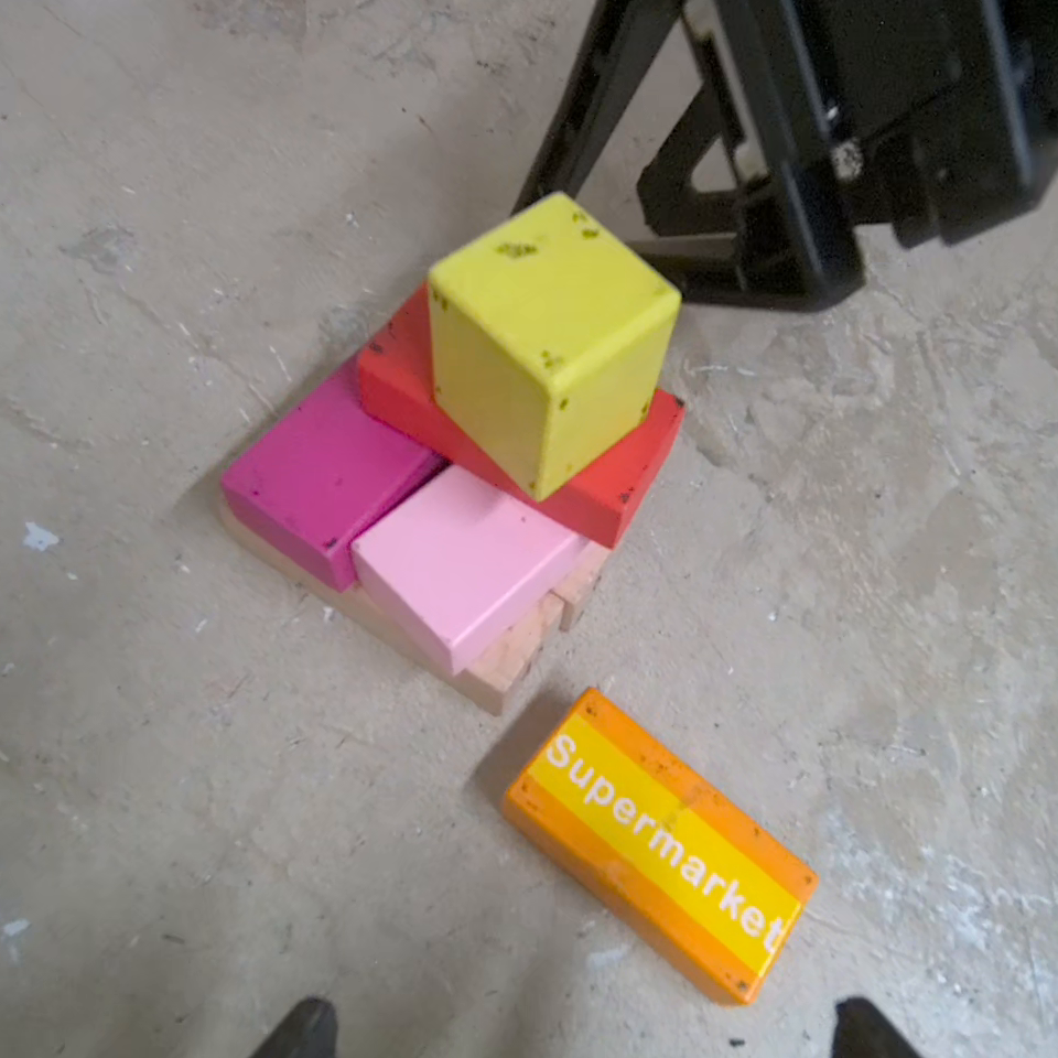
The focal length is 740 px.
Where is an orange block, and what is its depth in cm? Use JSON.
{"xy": [681, 864], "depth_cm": 14.4}
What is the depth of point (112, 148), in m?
0.219
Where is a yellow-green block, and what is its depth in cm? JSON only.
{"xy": [549, 309], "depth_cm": 11.5}
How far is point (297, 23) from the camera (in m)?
0.253
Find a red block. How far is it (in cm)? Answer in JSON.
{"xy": [593, 506], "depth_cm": 14.1}
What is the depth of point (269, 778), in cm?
15.3
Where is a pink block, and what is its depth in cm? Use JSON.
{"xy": [328, 470], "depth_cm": 14.9}
